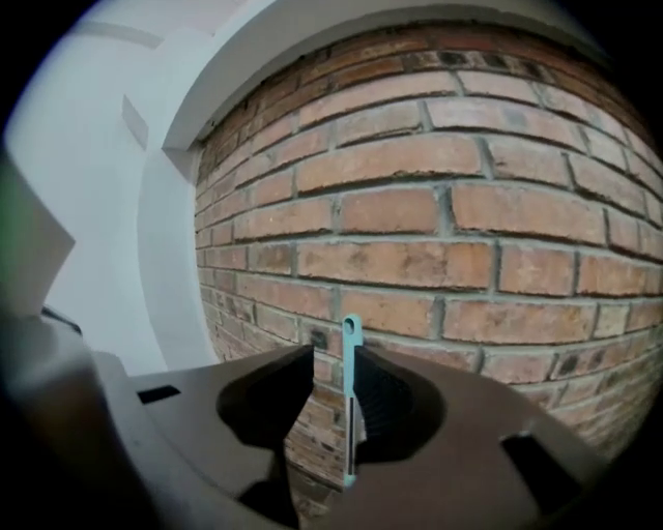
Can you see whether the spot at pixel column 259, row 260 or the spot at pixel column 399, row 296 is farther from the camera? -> The spot at pixel column 259, row 260
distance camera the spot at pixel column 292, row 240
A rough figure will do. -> 22 cm
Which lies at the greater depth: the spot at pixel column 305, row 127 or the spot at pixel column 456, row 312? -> The spot at pixel column 305, row 127
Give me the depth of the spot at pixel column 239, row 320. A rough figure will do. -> 32 cm
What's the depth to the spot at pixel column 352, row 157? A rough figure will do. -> 17 cm
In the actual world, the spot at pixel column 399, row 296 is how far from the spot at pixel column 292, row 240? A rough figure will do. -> 16 cm
